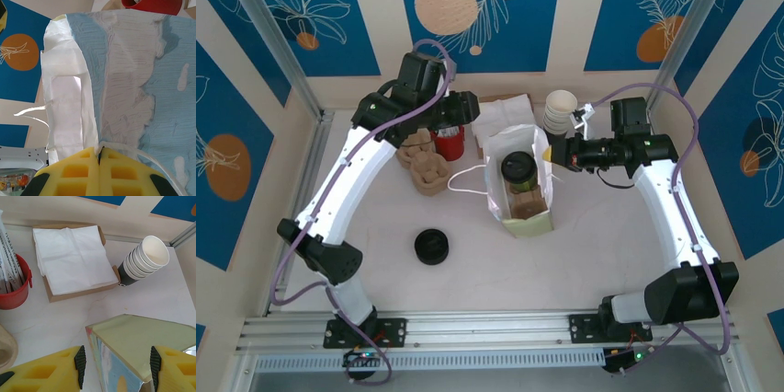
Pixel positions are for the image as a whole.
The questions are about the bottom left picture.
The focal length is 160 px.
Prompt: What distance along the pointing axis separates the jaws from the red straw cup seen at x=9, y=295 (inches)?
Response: 7.8 inches more.

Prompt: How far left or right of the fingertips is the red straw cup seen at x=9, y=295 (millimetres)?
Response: From here, 203 millimetres left.

